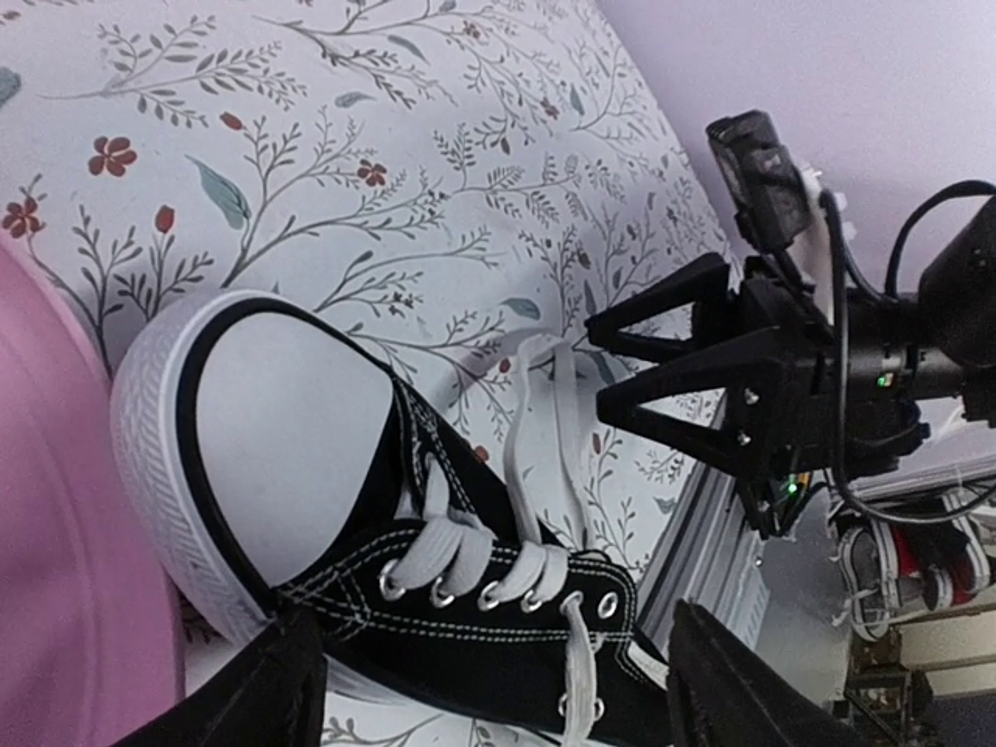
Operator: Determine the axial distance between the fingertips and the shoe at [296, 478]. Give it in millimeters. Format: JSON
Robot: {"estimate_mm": 24}
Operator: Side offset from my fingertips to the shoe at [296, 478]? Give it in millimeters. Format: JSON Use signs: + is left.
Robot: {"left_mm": 43}
